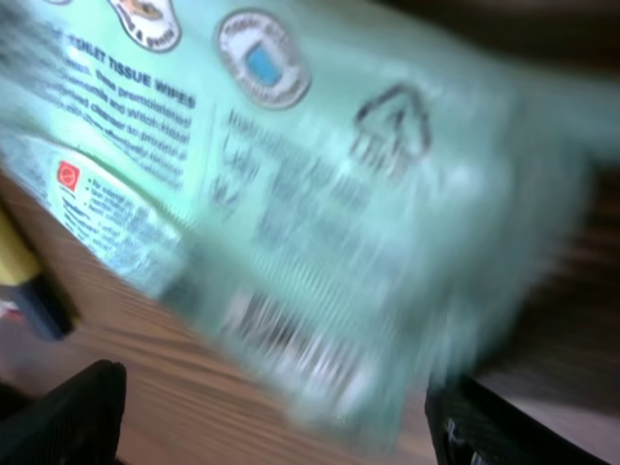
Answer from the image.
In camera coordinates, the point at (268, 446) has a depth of seven inches.
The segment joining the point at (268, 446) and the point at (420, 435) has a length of three inches.
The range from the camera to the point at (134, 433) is ten inches.
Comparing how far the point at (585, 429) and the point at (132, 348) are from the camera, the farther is the point at (132, 348).
